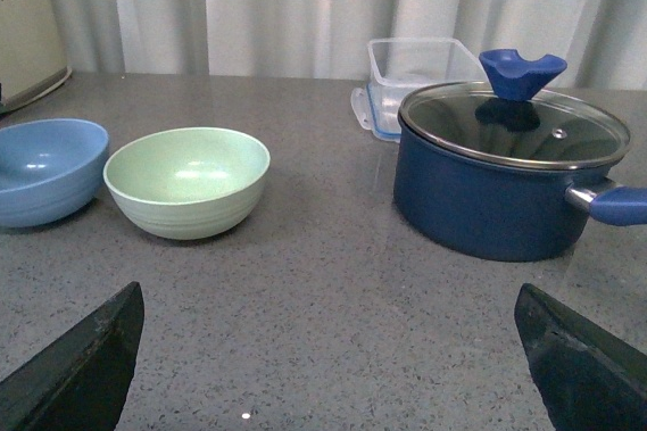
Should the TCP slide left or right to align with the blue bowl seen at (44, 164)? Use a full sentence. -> Horizontally, the blue bowl seen at (44, 164) is offset from the gripper to the left.
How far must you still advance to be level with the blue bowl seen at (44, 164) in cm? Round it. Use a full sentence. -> In the gripper's forward direction, the gap from the tips to the blue bowl seen at (44, 164) measures 33 centimetres.
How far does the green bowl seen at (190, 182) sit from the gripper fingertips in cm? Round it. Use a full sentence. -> The gap between the jaw tips and the green bowl seen at (190, 182) is about 35 centimetres.
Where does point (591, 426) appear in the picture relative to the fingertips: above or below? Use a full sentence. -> Point (591, 426) appears below the fingertips in the picture.
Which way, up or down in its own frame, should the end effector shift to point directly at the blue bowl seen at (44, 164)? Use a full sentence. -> In the gripper frame, pointing straight at the blue bowl seen at (44, 164) requires the gripper to move down.
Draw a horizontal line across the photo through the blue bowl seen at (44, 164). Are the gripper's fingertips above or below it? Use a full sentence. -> In the photo, the gripper's fingertips are below the blue bowl seen at (44, 164).
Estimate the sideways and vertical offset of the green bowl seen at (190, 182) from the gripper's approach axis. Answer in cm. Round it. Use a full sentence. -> The alignment correction needed for the green bowl seen at (190, 182) in gripper coordinates is 10 centimetres to the left and 14 centimetres down.
